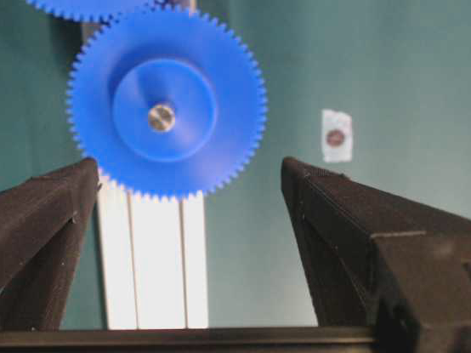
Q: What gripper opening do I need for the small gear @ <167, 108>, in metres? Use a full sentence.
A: The span of the small gear @ <167, 108> from edge to edge is 0.099 m.
